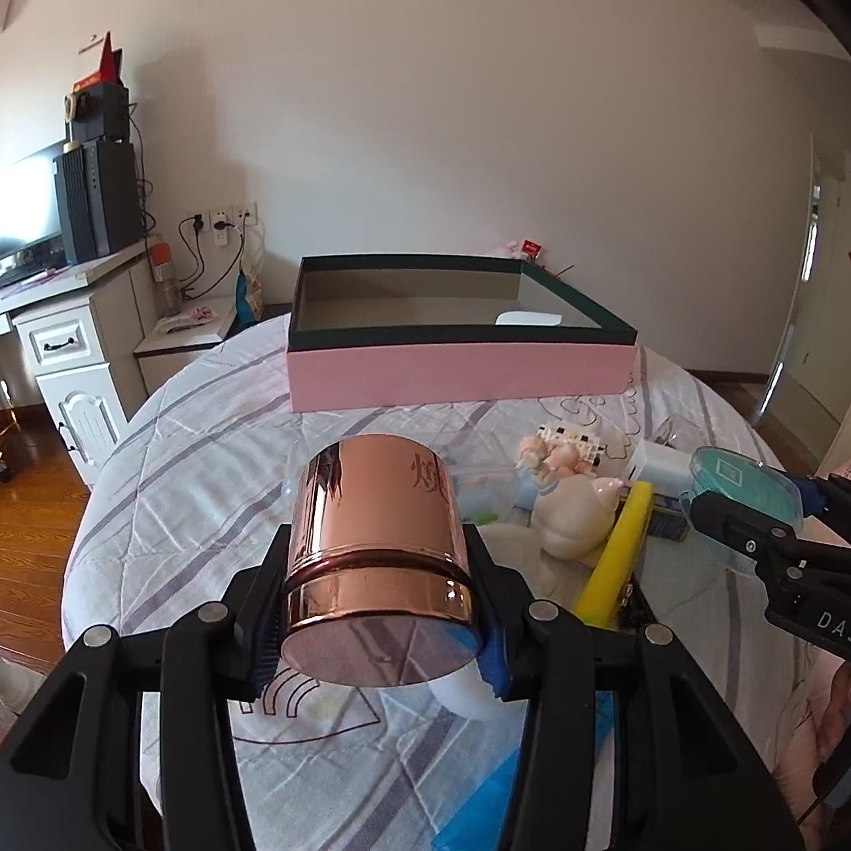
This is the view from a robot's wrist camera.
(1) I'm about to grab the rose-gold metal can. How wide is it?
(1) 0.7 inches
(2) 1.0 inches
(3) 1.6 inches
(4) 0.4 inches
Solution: 3
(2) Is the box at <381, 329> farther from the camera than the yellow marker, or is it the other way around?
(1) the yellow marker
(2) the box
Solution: 2
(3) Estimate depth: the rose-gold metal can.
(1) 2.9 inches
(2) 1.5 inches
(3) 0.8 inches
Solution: 1
